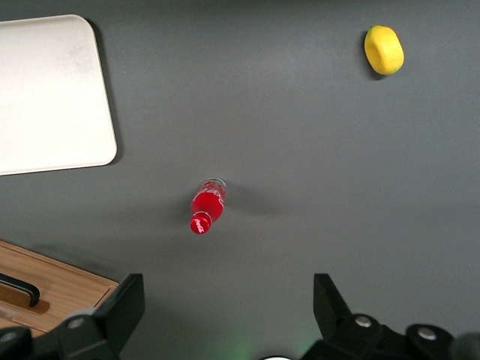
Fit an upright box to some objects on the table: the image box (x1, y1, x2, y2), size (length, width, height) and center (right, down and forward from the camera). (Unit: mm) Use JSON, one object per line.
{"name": "red bottle", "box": [190, 178, 226, 235], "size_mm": [44, 42, 189], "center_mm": [-50, 31, 493]}
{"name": "yellow lemon", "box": [364, 26, 404, 75], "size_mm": [82, 49, 55], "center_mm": [245, -225, 501]}

